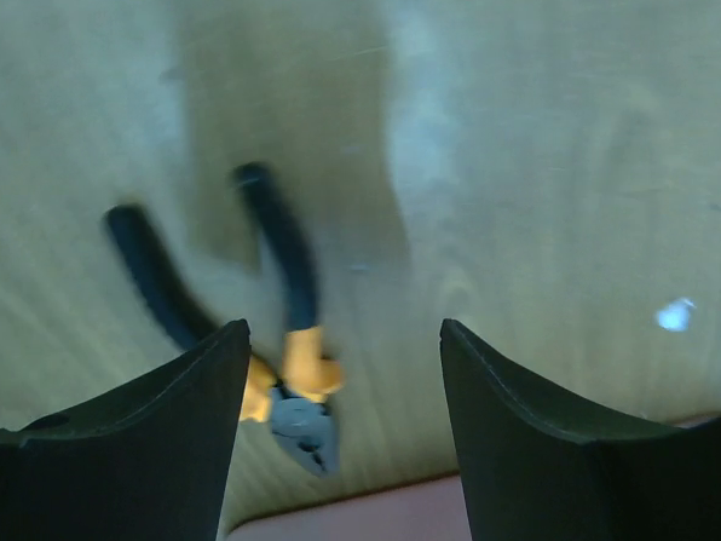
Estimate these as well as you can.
Report the depth value at point [153, 260]. Give it in inches.
6.2 inches
Estimate the camera's range to point [659, 262]. Give it in inches.
7.6 inches
Could you check if point [259, 72] is closer to the camera than 9 inches? Return a boolean.
True
Not the pixel distance, the real one: how far is point [259, 72] from point [457, 171] (inches)?
2.8 inches
Depth reading at point [457, 171] (inches)?
6.3 inches
Would you say point [182, 222] or point [439, 265] is farther from the camera?
Point [439, 265]
What's the range from the camera to point [367, 70] (inches)?
5.5 inches
distance from point [659, 262] to point [153, 260] (inches)?
7.7 inches
